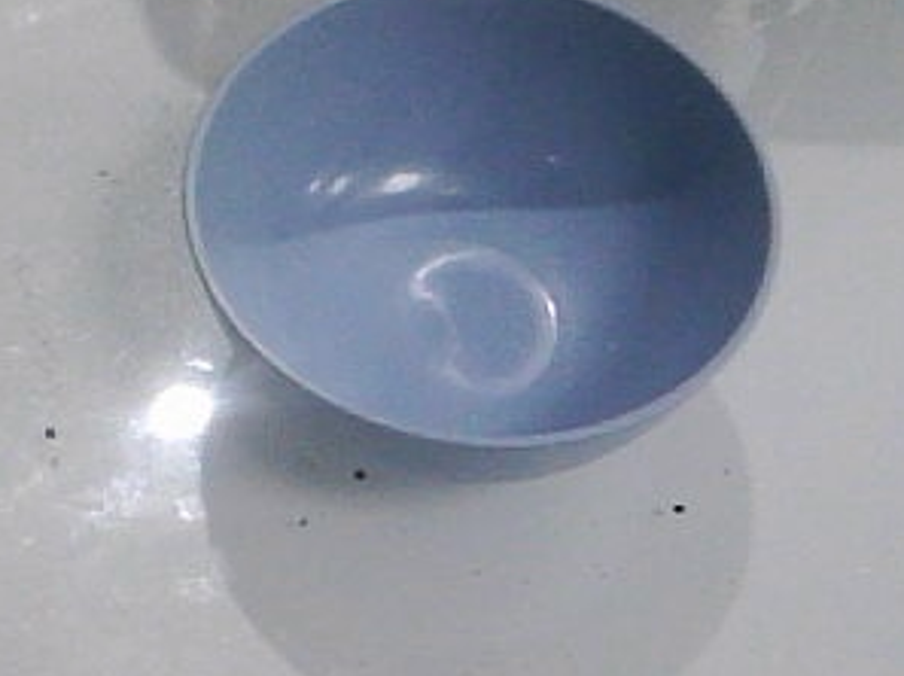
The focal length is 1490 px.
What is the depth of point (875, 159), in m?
0.42
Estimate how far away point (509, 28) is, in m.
0.38
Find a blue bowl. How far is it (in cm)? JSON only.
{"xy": [482, 217], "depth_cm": 40.0}
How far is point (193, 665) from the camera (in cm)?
34.7
